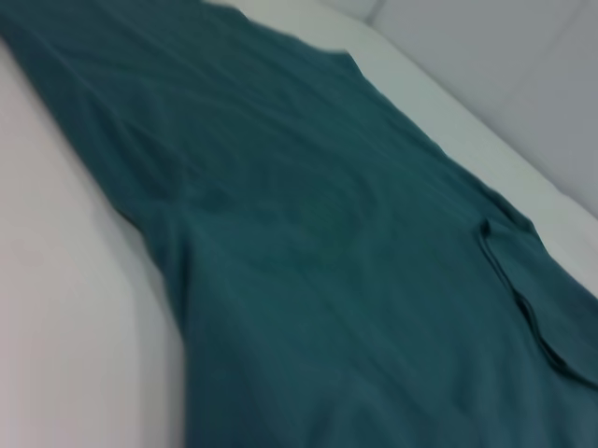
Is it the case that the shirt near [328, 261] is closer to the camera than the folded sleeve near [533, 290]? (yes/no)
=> Yes
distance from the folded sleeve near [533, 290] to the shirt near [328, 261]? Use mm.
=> approx 230 millimeters
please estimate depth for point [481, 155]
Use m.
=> I'd estimate 0.833 meters.
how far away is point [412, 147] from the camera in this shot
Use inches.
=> It's roughly 26.2 inches from the lens.
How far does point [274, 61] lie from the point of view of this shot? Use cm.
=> The depth is 65.0 centimeters.
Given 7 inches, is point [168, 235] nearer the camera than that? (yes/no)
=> No
